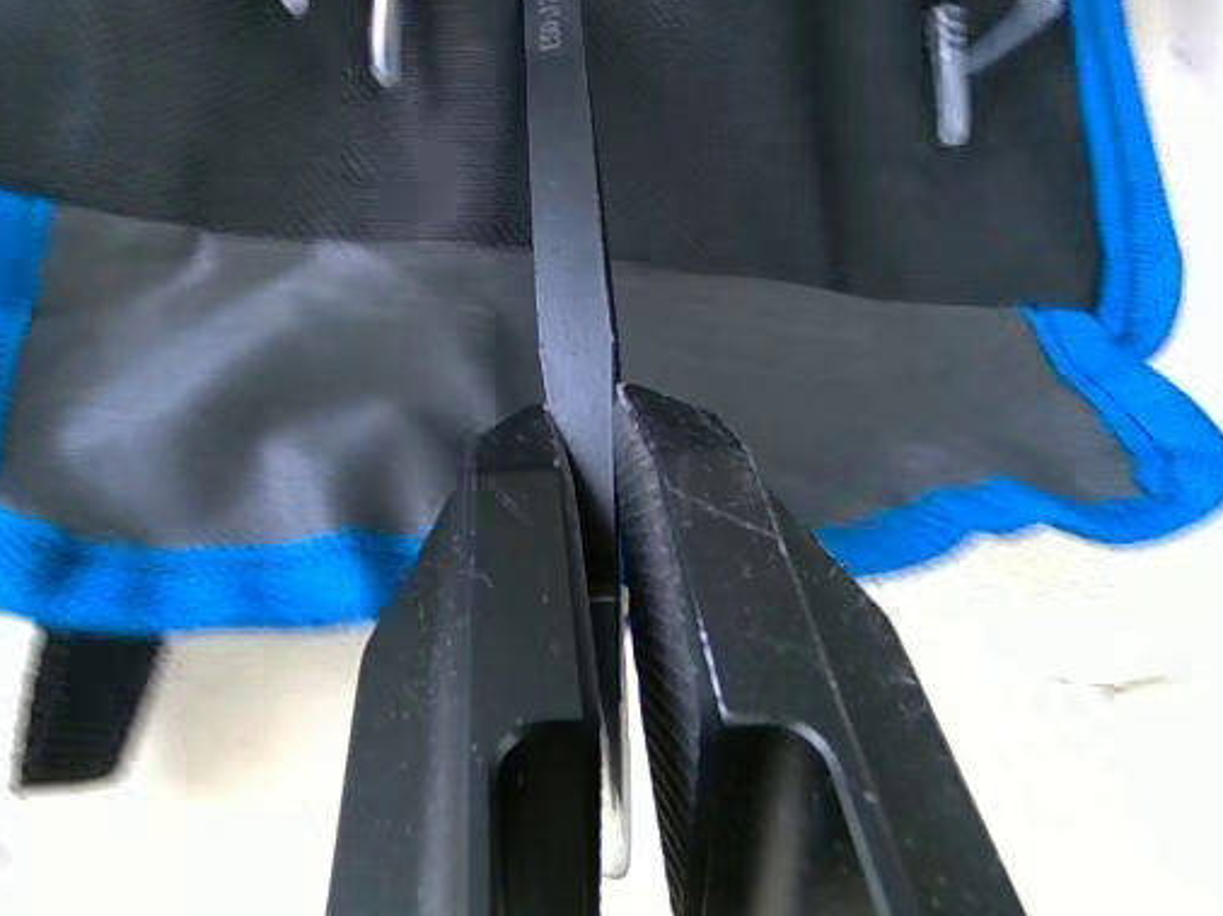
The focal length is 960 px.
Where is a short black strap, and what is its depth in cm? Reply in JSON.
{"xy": [90, 675], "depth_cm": 10.9}
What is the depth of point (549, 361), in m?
0.099
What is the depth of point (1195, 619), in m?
0.153
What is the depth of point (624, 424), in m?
0.088
